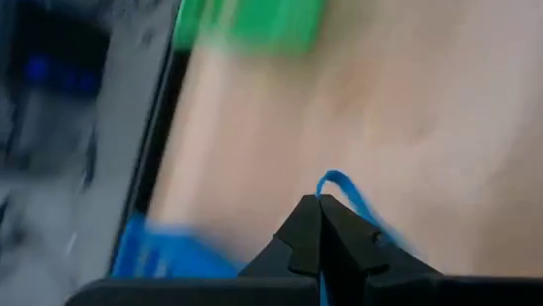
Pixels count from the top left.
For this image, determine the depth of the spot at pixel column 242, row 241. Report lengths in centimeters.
28.2 centimeters
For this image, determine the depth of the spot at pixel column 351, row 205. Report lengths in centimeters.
22.9 centimeters
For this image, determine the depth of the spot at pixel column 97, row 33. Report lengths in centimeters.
233.6 centimeters
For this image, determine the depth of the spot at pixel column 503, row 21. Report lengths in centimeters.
18.5 centimeters
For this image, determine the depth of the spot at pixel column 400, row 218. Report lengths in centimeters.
20.7 centimeters
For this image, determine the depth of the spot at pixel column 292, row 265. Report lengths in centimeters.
6.1 centimeters
